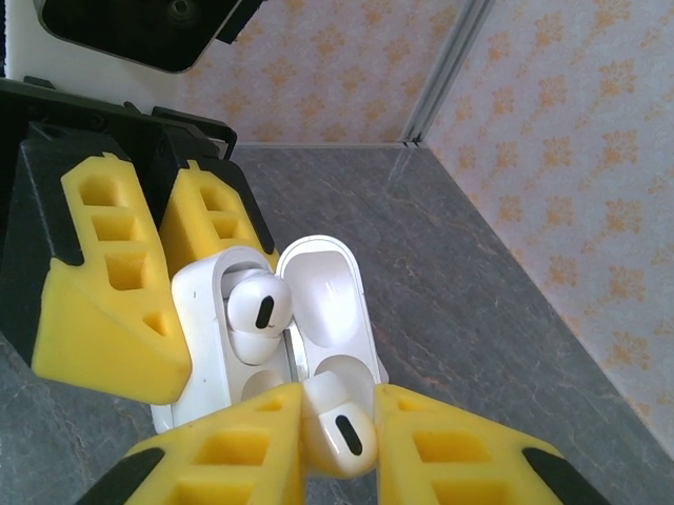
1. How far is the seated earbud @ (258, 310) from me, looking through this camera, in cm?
I'd say 9.2 cm.
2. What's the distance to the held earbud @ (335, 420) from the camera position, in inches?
It's roughly 3.3 in from the lens.
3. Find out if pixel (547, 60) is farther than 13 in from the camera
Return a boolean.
True
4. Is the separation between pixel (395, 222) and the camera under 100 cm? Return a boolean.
True
